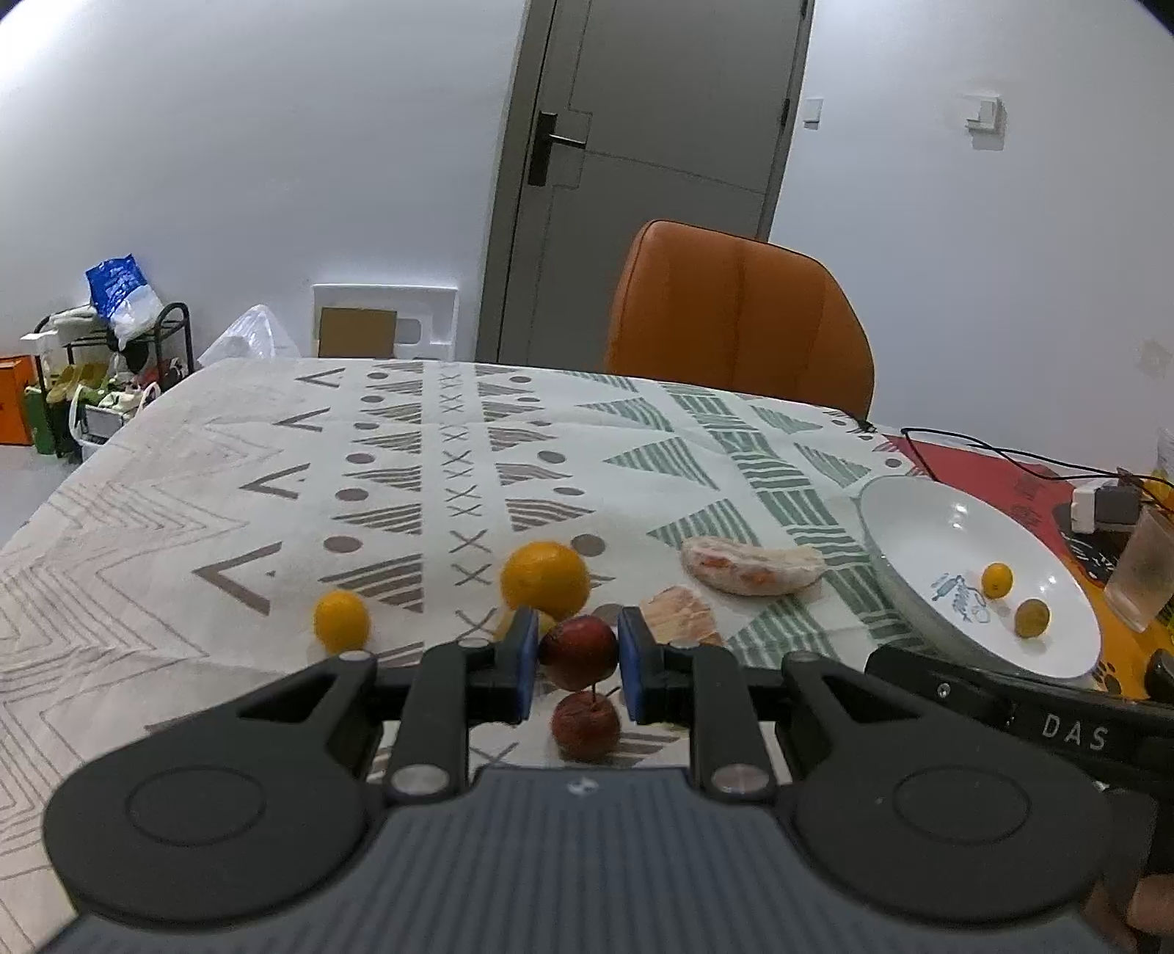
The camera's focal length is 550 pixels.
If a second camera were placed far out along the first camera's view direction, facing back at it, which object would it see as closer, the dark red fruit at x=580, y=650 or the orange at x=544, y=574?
The orange
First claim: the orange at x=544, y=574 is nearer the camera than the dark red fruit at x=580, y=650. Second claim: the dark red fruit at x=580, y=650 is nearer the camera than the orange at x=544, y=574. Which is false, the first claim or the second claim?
The first claim
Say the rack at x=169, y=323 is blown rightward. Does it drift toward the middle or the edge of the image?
The middle
